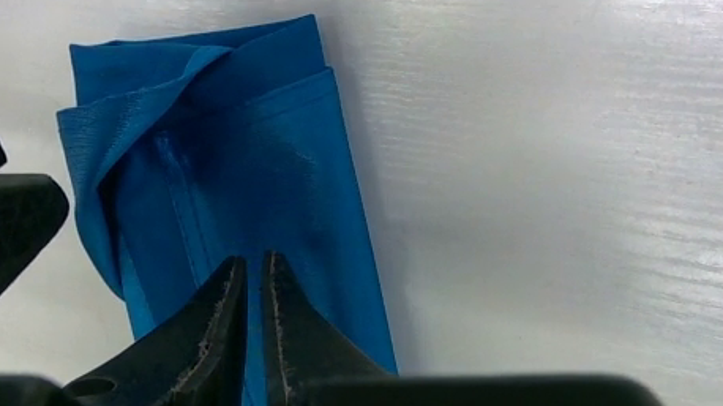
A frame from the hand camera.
fingertips → the blue napkin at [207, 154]: 1.6 inches
